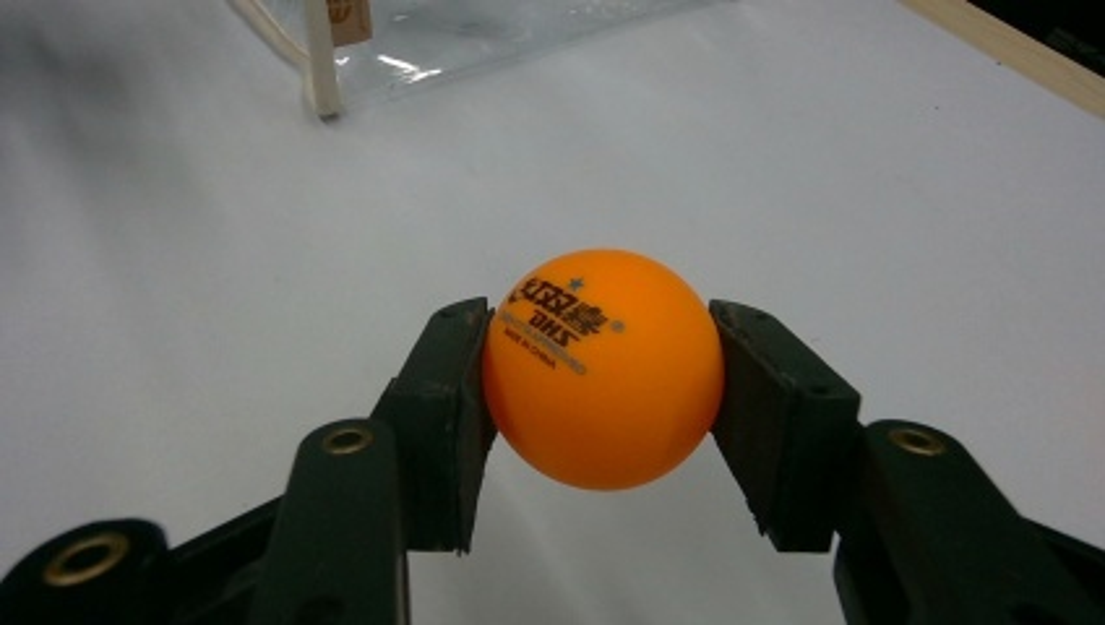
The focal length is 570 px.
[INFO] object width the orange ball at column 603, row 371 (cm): 3.2
